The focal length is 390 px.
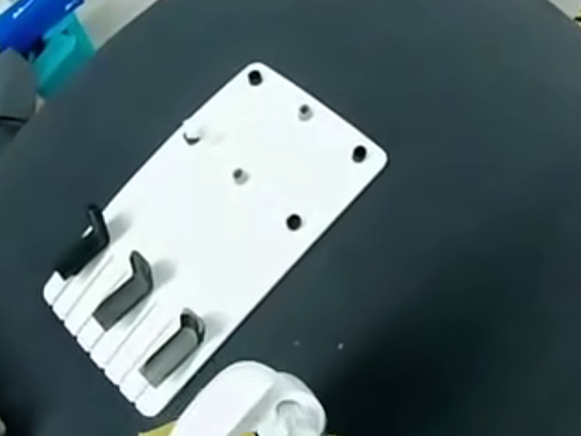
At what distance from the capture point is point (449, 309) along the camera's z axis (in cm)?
29.3

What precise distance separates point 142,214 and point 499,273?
312 mm

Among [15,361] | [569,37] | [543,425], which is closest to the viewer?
[543,425]

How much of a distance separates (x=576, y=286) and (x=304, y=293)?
261 mm

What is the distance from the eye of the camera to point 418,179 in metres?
0.324

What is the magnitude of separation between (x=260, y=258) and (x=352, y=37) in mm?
246

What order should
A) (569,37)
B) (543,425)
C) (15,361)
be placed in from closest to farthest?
(543,425), (15,361), (569,37)

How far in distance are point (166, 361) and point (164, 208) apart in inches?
5.06

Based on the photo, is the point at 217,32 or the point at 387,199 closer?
the point at 387,199

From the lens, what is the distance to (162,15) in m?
0.396

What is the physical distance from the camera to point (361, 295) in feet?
0.983

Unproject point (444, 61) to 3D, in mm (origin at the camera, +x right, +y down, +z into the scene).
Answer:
(155, -168, 358)

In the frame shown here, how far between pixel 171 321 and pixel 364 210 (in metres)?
0.182

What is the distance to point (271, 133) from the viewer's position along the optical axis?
0.333 meters

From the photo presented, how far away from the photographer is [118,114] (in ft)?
1.180

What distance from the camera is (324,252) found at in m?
0.310

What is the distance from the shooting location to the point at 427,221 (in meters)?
0.313

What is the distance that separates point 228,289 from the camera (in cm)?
29.8

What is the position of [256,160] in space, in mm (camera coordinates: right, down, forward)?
(-28, -49, 326)

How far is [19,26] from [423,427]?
141.2 centimetres

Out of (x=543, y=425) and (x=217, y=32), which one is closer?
(x=543, y=425)

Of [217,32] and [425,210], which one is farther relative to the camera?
[217,32]

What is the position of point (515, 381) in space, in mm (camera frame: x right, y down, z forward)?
(197, 133, 273)
